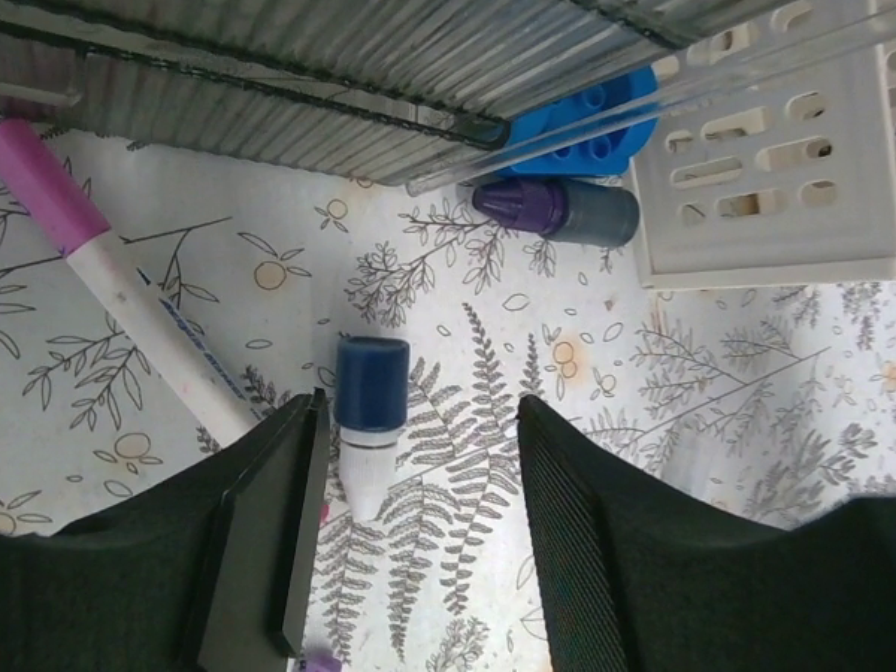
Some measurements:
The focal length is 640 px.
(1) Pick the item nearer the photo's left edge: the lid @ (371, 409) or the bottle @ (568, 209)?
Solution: The lid
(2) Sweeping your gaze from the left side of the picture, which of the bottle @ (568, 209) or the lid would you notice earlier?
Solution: The lid
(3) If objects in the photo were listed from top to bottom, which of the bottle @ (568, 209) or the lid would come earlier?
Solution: The bottle
